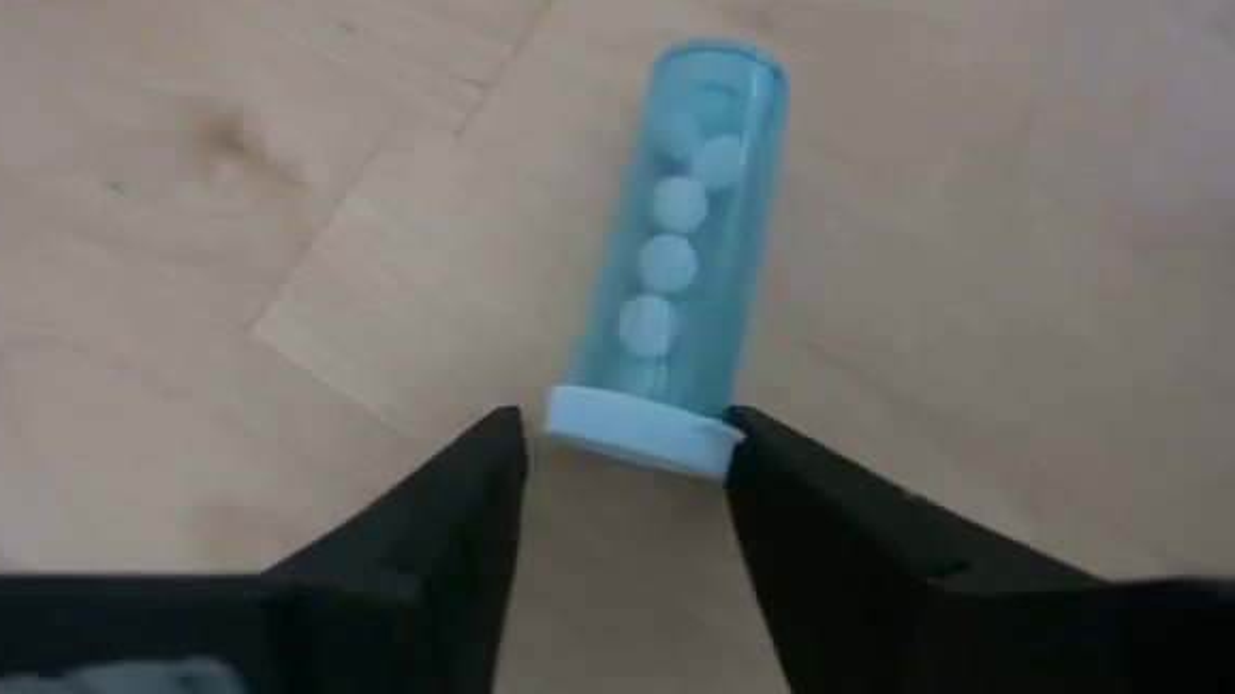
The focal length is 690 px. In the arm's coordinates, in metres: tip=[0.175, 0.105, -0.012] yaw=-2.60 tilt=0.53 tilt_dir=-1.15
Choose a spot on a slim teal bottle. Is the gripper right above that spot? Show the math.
Slim teal bottle: at (639, 404)
Spot straight below the gripper: (621, 429)
Gap right in the picture ≈ -0.001 m
Gap up in the picture ≈ 0.003 m
Picture right, in the arm's axes = (cos(yaw), sin(yaw)) = (cos(-2.60), sin(-2.60)) = (-0.857, -0.516)
Picture up, in the arm's axes = (-sin(yaw), cos(yaw)) = (0.516, -0.857)
Move = gap right · picture right + gap up · picture up = -0.001 · (-0.857, -0.516) + 0.003 · (0.516, -0.857) = (0.002, -0.002) m
Target = tip + move = (0.175, 0.105) + (0.002, -0.002) = (0.177, 0.103) m
Length of the move = √(0.002² + (-0.002)²) = 0.003 m
Lined up (within 0.02 m)? 0.003 < 0.02, so yes
